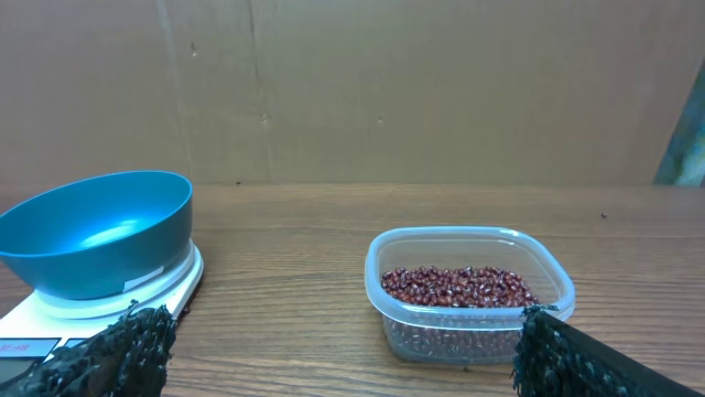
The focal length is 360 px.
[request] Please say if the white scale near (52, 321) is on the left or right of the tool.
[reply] left
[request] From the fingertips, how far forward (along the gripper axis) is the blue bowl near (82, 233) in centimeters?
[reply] 26
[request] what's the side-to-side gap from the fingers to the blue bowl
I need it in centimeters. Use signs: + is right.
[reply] -30
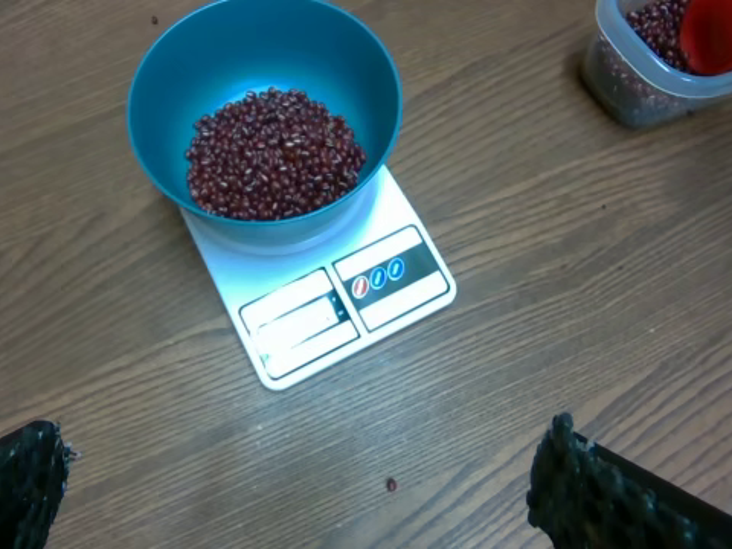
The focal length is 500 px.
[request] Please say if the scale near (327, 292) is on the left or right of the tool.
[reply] right
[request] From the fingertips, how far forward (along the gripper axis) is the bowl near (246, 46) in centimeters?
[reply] 32
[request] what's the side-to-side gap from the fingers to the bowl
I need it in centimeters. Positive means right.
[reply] -4
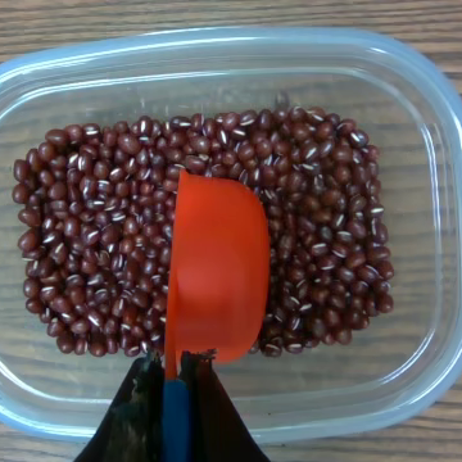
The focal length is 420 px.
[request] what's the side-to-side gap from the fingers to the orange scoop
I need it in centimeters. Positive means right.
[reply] 1
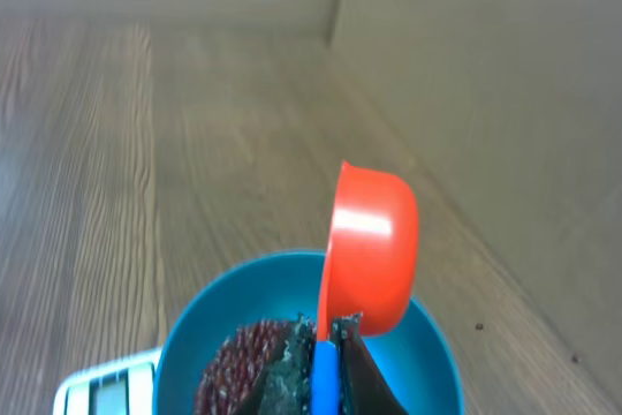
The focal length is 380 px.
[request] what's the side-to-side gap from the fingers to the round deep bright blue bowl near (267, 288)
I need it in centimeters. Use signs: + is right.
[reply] -5
